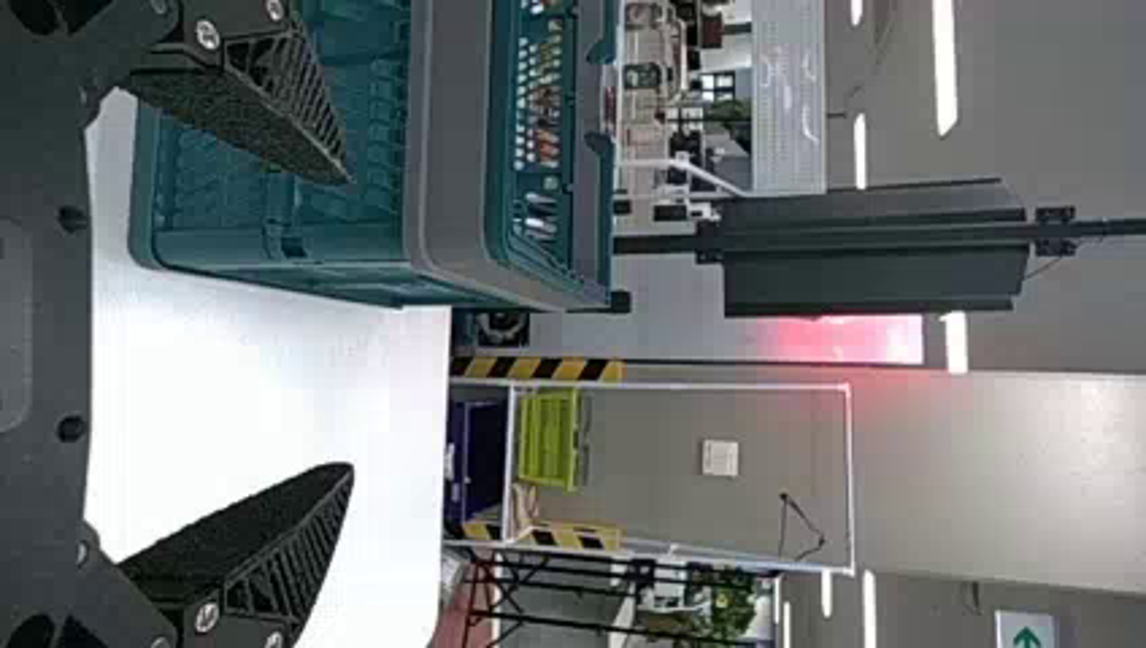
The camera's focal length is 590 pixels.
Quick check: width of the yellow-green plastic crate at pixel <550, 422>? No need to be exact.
21 cm
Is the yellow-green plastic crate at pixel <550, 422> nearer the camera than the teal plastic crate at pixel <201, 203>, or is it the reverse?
the teal plastic crate
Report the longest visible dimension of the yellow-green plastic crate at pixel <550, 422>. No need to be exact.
31 cm
